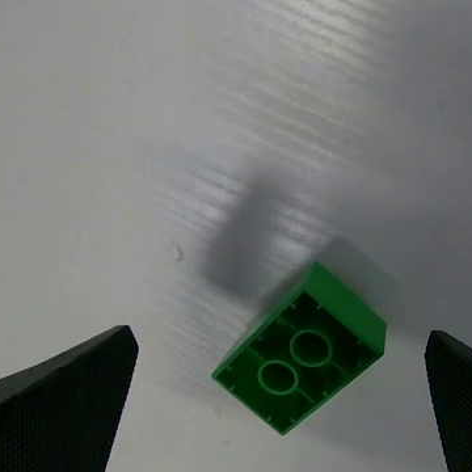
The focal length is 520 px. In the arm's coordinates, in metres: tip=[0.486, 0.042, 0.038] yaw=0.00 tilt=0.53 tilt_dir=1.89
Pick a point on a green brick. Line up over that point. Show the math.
Green brick: at (321, 337)
Spot straight below the gripper: (284, 324)
Gap right in the picture ≈ 0.011 m
Gap up in the picture ≈ -0.007 m
Picture right, in the arm's axes = (cos(yaw), sin(yaw)) = (cos(0.00), sin(0.00)) = (1.000, 0.000)
Picture up, in the arm's axes = (-sin(yaw), cos(yaw)) = (0.000, 1.000)
Move = gap right · picture right + gap up · picture up = 0.011 · (1.000, 0.000) + (-0.007) · (0.000, 1.000) = (0.011, -0.007) m
Target = tip + move = (0.486, 0.042) + (0.011, -0.007) = (0.497, 0.035) m
Length of the move = √(0.011² + (-0.007)²) = 0.013 m
Already lined up (within 0.02 m)? 0.013 < 0.02, so yes
